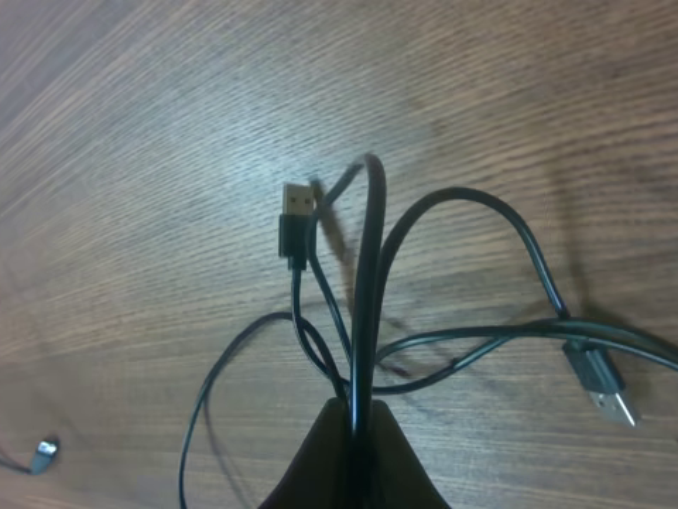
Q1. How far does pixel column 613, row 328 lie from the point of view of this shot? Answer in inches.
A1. 6

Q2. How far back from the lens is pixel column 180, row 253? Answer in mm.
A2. 243

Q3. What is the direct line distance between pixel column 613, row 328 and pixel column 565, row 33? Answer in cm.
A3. 9

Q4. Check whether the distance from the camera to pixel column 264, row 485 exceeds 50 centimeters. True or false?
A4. False

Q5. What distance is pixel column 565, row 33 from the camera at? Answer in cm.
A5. 13

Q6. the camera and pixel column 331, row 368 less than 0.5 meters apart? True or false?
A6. True

